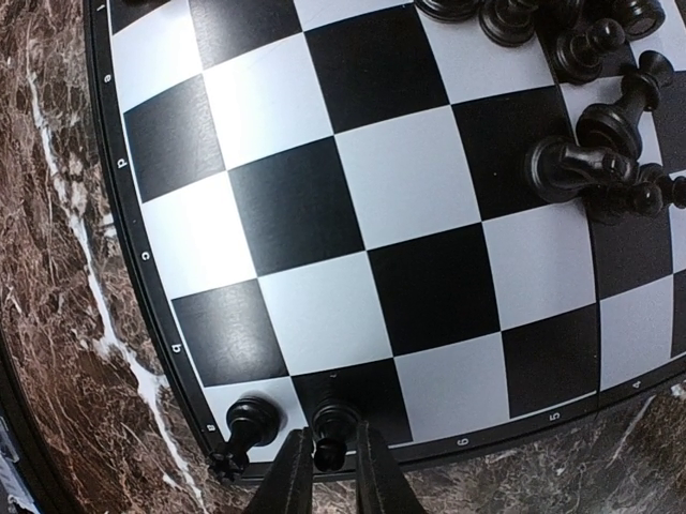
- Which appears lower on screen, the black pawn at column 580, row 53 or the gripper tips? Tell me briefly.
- The gripper tips are lower in the picture.
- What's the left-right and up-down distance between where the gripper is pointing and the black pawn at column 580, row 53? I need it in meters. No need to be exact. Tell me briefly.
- You'd go 0.06 meters right and 0.10 meters up.
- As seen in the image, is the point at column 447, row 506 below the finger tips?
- Yes.
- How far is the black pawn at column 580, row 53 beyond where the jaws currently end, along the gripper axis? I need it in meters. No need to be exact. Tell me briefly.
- Roughly 0.02 meters ahead of the tips.
